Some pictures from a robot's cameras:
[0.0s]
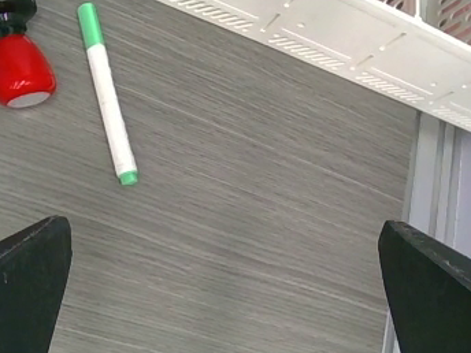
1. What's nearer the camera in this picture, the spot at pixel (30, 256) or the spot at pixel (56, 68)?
the spot at pixel (30, 256)
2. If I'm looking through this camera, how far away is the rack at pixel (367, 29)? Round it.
37 centimetres
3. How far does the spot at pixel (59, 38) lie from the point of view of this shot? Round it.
34 centimetres
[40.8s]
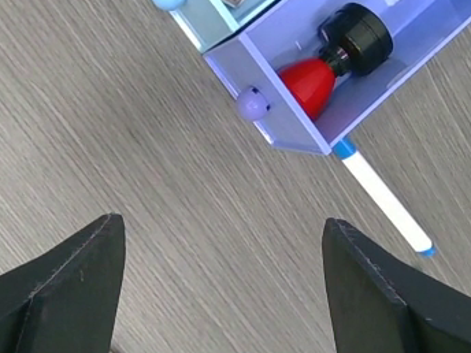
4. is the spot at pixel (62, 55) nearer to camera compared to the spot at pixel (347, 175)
yep
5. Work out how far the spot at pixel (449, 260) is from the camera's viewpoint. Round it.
38 centimetres
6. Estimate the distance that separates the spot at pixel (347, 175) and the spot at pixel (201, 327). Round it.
14 centimetres
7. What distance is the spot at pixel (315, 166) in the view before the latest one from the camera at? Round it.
40 centimetres
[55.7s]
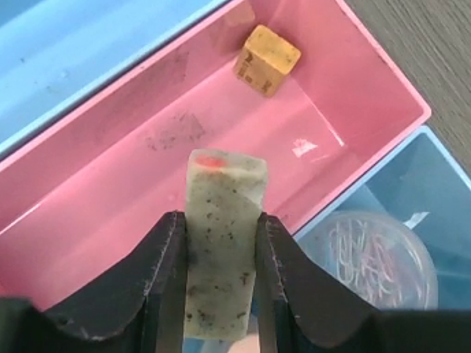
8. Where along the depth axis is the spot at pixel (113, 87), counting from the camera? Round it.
17 centimetres
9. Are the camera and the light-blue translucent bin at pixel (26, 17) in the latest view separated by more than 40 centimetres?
nope
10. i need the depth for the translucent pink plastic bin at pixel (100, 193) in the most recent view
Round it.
23 centimetres
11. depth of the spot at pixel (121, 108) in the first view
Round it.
35 centimetres
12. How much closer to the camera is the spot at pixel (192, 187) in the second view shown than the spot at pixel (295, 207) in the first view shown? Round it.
6 centimetres
